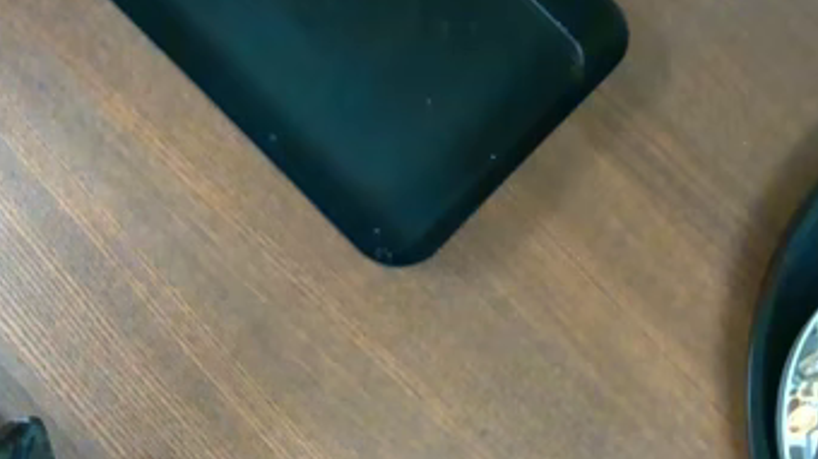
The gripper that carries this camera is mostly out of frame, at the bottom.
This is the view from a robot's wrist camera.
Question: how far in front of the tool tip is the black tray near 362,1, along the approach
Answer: About 35.6 centimeters

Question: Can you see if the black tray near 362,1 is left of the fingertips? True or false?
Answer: True

